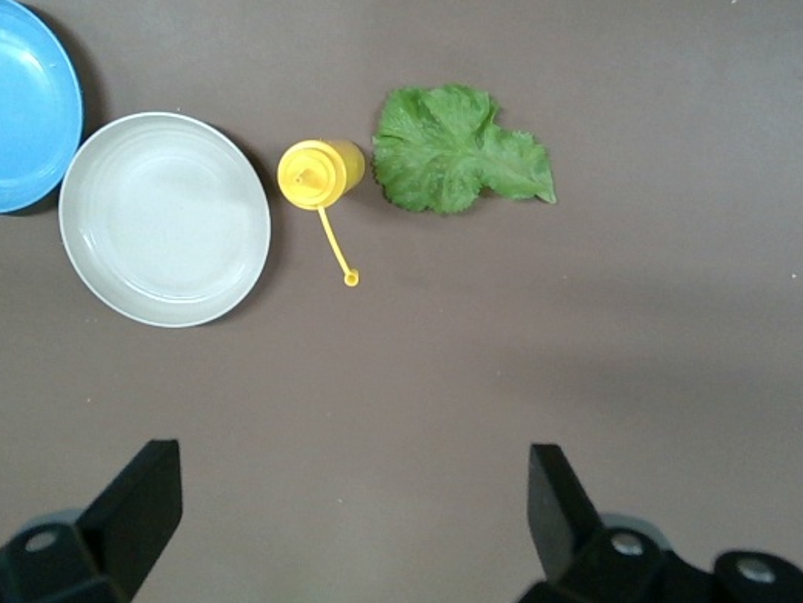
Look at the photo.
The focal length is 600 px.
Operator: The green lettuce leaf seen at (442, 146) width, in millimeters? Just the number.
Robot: 144
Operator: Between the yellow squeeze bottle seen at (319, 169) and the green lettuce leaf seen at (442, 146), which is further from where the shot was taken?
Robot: green lettuce leaf
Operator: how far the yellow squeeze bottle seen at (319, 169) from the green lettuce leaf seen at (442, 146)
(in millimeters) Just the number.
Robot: 161
